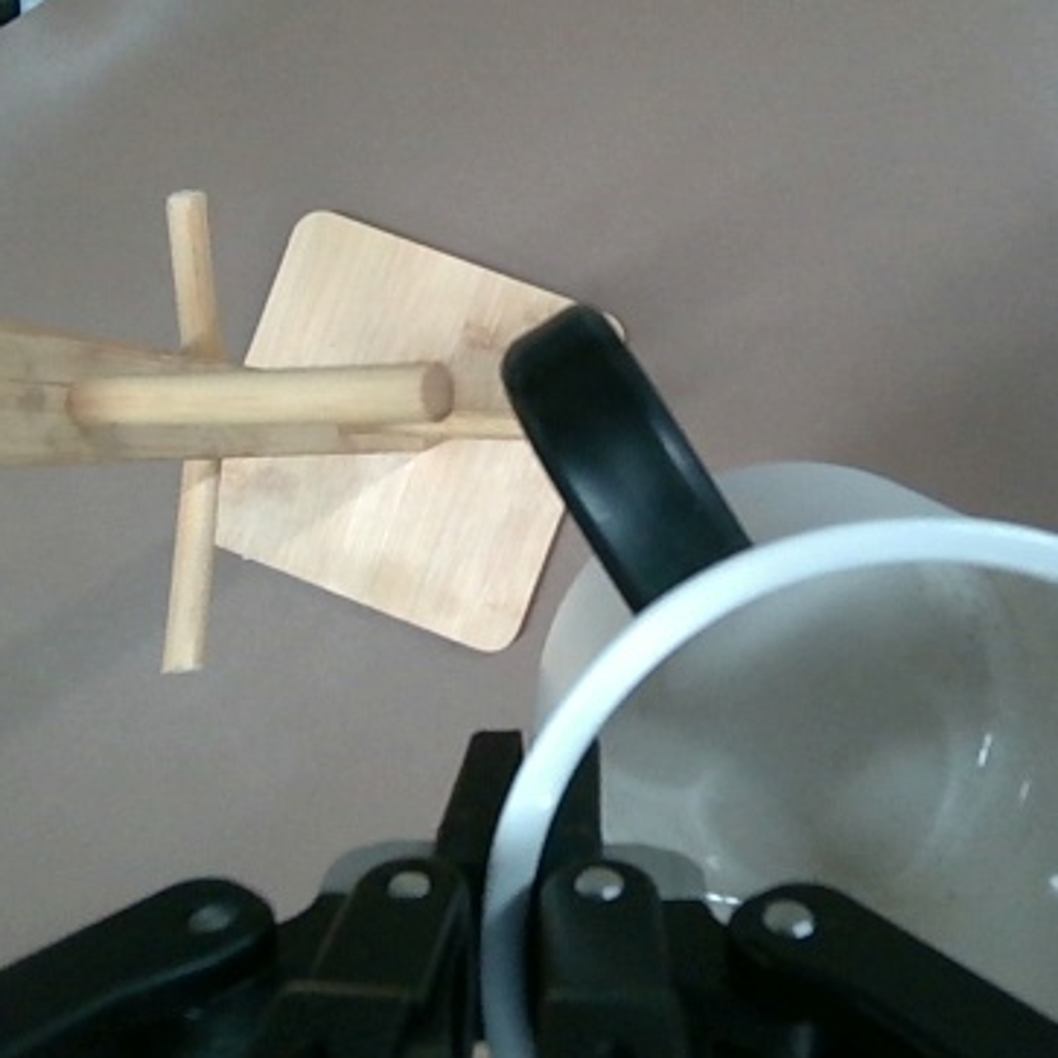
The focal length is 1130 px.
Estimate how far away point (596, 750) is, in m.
0.15
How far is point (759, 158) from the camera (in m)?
0.51
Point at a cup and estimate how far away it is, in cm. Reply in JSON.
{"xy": [893, 700], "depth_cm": 19.9}
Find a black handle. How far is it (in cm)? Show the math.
Pixel: (654, 514)
Edges: (559, 487), (671, 419)
Span in the image = sqrt((671 - 559)^2 + (487 - 419)^2) = 131 px
Real span ≈ 1.5 cm
Depth = focal length * real span / span in the image = 1130 * 1.5 / 131 = 12.9 cm
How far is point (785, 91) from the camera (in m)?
0.51
